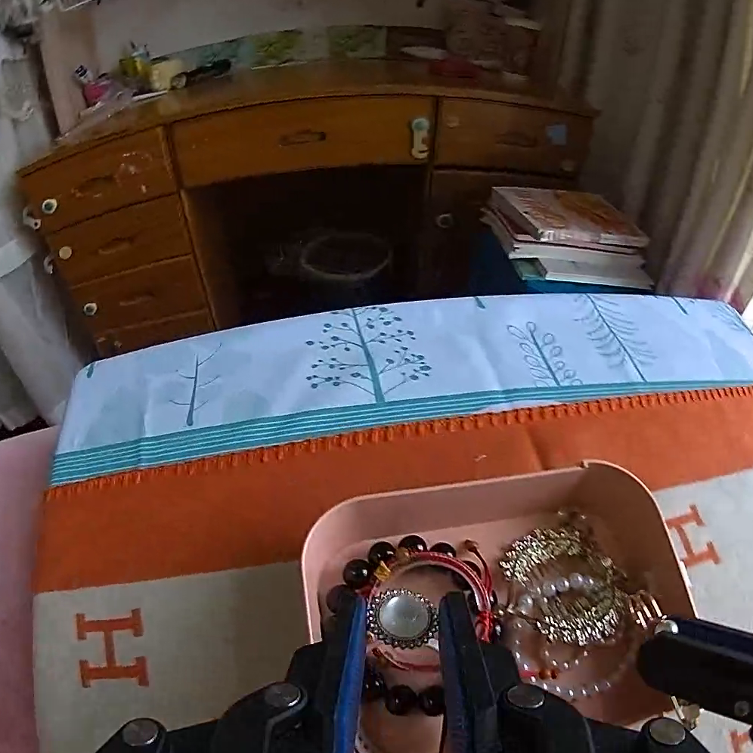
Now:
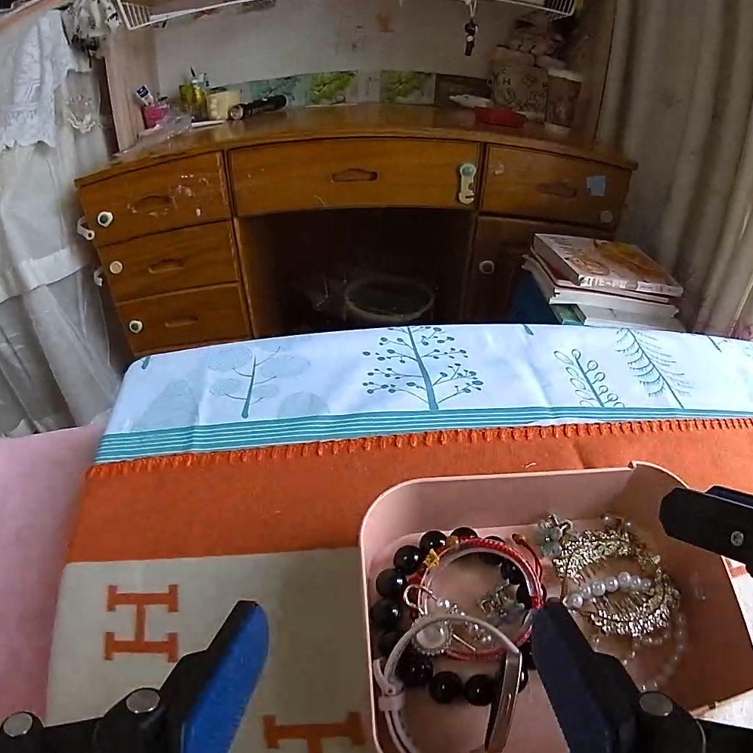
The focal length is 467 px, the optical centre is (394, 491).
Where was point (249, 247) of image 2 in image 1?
[199, 217]
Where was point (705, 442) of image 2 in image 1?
[667, 418]
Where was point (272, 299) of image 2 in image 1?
[227, 266]
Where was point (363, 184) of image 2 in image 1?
[312, 145]
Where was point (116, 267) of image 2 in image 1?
[65, 252]
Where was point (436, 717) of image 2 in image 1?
[392, 729]
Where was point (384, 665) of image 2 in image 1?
hidden
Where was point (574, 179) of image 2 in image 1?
[534, 129]
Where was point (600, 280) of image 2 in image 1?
[561, 234]
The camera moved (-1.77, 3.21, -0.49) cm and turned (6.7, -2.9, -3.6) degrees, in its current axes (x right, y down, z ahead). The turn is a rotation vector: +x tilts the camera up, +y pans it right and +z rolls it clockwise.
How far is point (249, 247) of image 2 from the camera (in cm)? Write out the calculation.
Match in image 1: (199, 217)
Lens distortion: too large to triangulate
Depth ~ 88.4 cm
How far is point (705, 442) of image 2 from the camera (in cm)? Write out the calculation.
Match in image 1: (667, 418)
Lens distortion: too large to triangulate
Depth ~ 29.9 cm
